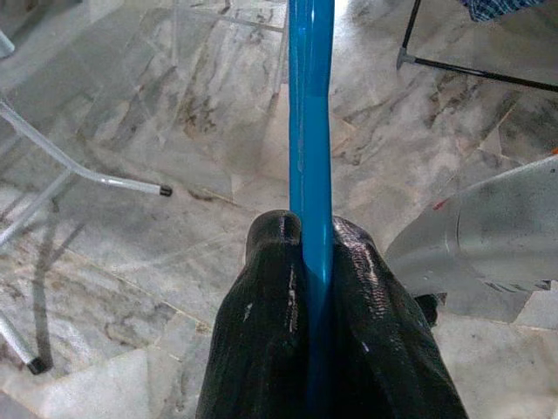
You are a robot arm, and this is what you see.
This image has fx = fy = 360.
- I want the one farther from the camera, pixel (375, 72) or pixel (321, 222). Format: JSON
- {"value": "pixel (375, 72)"}
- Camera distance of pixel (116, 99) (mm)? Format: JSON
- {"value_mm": 1161}
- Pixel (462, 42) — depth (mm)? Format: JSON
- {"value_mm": 1276}
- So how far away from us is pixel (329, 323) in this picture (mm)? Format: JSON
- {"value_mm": 67}
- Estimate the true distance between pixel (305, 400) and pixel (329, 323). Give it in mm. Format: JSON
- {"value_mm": 14}
